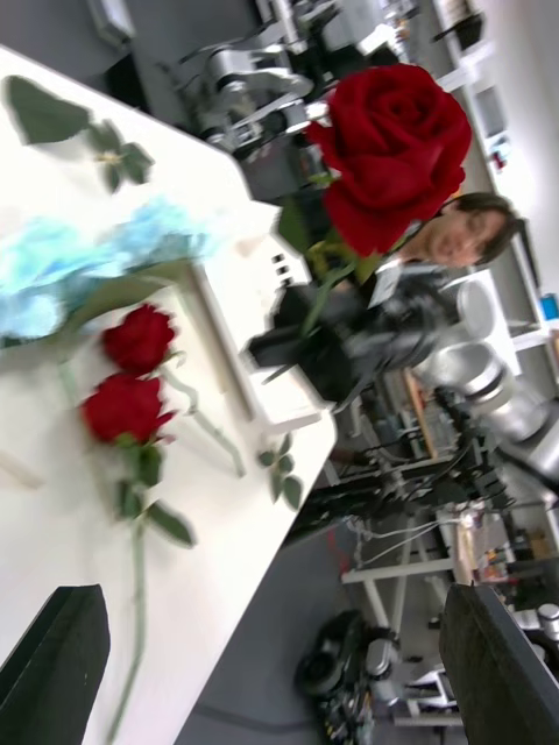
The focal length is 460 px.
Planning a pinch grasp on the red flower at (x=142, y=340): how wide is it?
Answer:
7.3 centimeters
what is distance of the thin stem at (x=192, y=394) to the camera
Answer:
62.0 centimeters
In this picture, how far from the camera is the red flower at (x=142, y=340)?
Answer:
48.5 centimeters
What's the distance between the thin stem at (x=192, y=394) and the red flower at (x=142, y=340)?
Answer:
15.2 centimeters
